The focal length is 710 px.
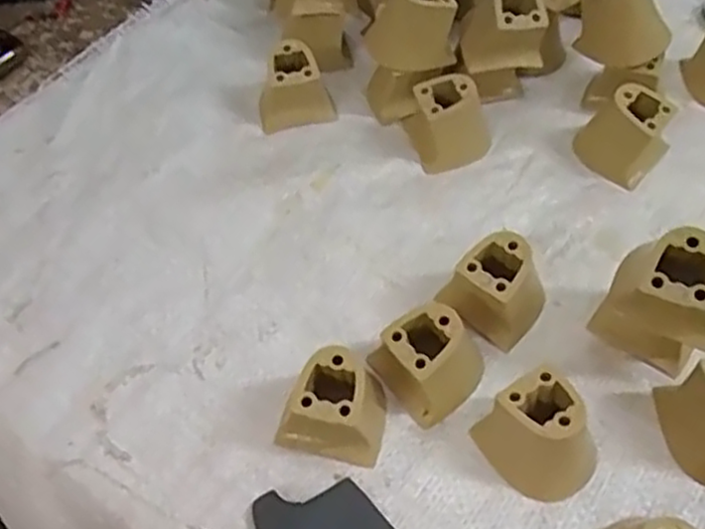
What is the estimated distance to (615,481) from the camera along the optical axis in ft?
0.96

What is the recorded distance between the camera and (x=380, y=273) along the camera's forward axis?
14.04 inches

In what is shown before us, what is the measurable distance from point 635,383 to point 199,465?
0.642 ft

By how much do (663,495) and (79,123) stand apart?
1.203 ft

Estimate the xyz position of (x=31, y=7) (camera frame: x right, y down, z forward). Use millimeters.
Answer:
(-228, -182, 502)

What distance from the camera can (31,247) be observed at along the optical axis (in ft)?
1.22

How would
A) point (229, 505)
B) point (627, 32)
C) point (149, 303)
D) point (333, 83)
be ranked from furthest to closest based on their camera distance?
point (333, 83)
point (627, 32)
point (149, 303)
point (229, 505)

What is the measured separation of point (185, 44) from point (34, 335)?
0.730ft

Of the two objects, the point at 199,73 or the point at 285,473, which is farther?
the point at 199,73

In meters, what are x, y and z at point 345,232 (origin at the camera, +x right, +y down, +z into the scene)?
(-0.004, -0.017, 0.370)

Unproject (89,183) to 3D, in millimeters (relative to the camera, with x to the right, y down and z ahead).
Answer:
(-147, -45, 397)

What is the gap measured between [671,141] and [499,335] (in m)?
0.17

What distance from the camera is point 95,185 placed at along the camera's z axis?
0.40m

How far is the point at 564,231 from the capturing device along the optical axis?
0.37m

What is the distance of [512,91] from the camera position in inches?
16.96

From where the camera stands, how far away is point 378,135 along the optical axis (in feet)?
1.36

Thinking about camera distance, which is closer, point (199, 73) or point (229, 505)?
point (229, 505)

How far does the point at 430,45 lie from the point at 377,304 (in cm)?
15.0

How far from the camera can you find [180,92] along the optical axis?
1.446 ft

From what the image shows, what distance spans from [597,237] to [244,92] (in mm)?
226

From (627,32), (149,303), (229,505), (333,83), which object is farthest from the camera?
(333,83)

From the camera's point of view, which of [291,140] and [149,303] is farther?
[291,140]

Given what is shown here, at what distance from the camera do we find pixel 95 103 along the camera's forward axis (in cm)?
43.3
